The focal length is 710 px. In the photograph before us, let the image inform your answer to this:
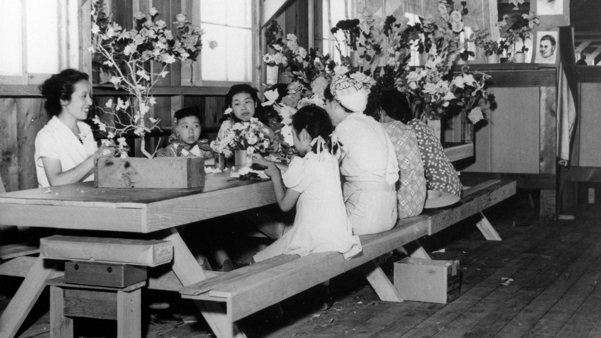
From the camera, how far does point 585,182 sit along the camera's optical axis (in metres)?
7.82

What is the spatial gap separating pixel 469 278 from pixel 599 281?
0.77 m

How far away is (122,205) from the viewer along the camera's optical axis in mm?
2668

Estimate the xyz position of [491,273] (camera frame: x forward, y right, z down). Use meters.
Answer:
(4.62, 1.24, 0.68)

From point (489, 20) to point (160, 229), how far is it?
9834 millimetres

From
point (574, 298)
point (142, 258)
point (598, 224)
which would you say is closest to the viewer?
point (142, 258)

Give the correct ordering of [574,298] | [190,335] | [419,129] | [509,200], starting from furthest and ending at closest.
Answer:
[509,200] > [419,129] > [574,298] > [190,335]

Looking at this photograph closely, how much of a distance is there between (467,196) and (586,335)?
6.52 ft

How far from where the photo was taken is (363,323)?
3.58 metres

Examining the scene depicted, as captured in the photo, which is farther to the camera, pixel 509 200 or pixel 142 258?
pixel 509 200

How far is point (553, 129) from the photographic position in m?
6.67

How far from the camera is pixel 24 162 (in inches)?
176

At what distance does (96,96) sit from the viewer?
4957 millimetres

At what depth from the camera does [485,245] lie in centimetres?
562

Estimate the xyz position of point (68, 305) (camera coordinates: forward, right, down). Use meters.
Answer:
(2.93, -0.95, 0.56)

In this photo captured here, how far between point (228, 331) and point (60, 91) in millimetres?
1783

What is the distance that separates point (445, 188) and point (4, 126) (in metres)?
2.87

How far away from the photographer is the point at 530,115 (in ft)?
22.1

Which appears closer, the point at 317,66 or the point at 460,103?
the point at 317,66

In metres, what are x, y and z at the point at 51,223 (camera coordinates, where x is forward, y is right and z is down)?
(2.78, -0.97, 0.21)

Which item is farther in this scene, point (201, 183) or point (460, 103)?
point (460, 103)

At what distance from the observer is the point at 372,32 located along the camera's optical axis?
4820 millimetres

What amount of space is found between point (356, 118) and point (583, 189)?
16.6ft
